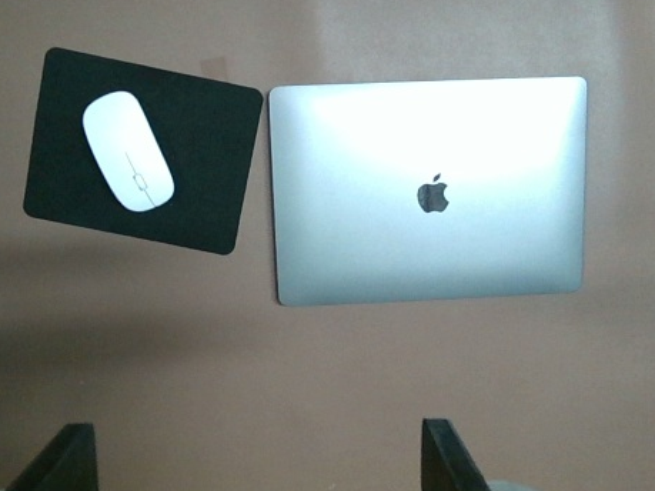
Q: The silver-grey laptop at pixel 428,191 is how far from the camera?
A: approximately 53.8 cm
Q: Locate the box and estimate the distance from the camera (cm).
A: I can't tell, because I don't see any box.
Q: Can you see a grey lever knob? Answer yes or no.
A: no
